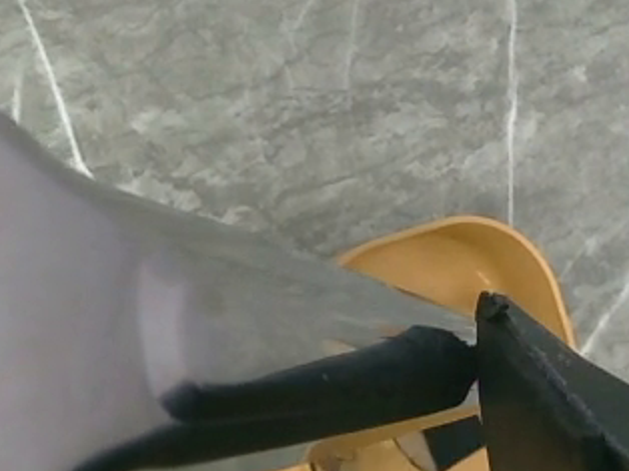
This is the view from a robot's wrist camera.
Looking through the camera, the surface at (261, 217) is about 308 mm away.
Of the surface at (541, 425) and the surface at (1, 23), the one nearer the lens is the surface at (541, 425).
From the lens, the surface at (357, 197) is about 319 mm away.
The Euclidean distance from the surface at (541, 425) to the surface at (463, 225) measures 199 mm.
